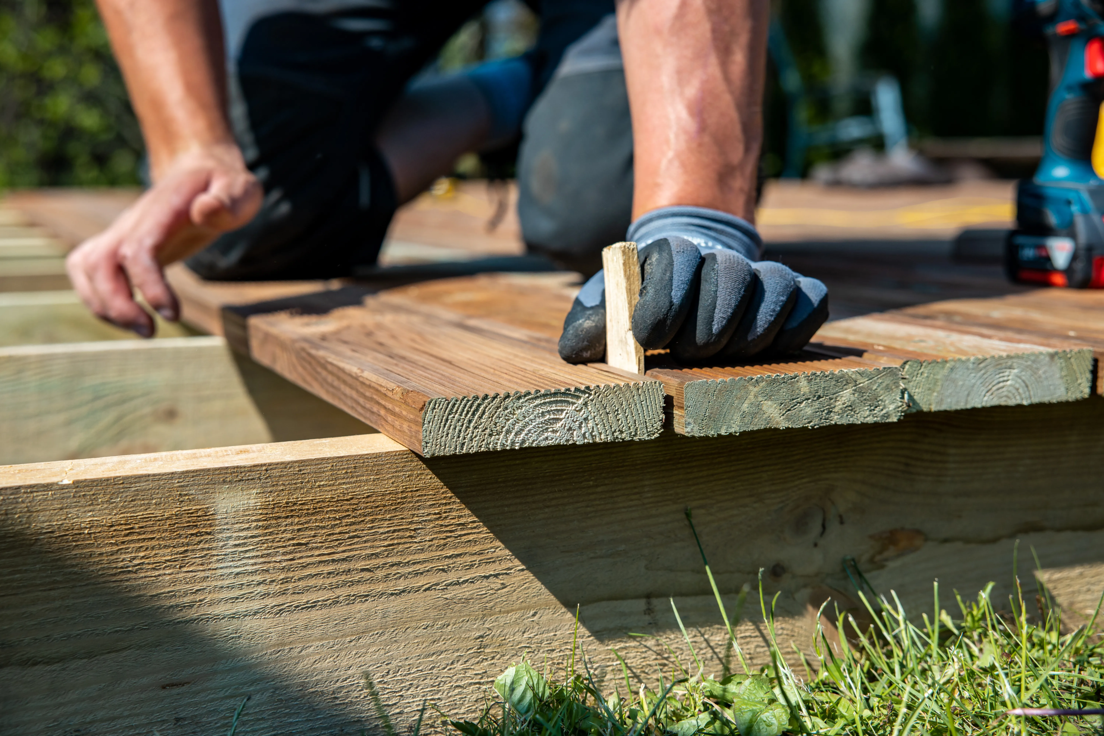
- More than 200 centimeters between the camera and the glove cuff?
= No
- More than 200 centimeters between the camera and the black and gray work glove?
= No
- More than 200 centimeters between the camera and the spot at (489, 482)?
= No
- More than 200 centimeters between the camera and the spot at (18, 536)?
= No
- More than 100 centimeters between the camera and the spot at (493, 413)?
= No
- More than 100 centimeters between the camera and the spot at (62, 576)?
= No
